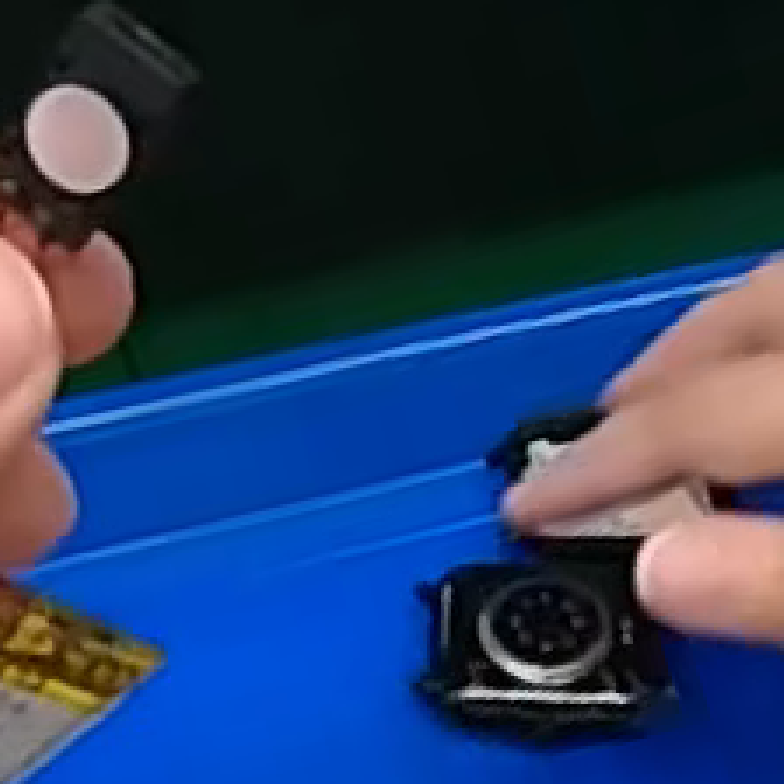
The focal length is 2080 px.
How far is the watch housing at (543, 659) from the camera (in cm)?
37.9
